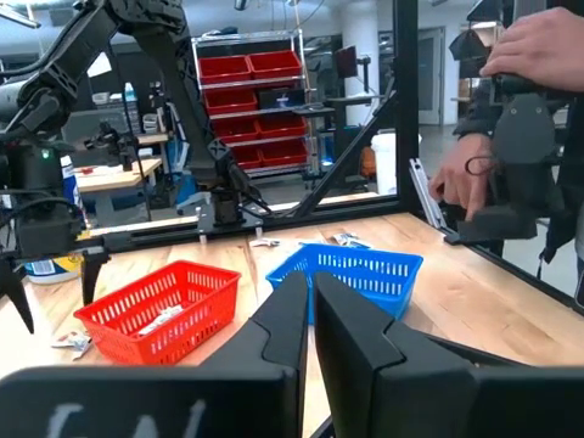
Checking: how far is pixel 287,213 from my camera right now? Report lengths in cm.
80.1 centimetres.
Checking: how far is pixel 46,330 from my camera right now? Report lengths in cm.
49.1 centimetres.
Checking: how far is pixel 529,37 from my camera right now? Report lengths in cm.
38.4 centimetres.
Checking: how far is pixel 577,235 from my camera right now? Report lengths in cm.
49.2 centimetres.
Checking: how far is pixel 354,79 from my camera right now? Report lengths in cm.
318.3 centimetres.
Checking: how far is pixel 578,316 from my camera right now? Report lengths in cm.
42.6 centimetres.
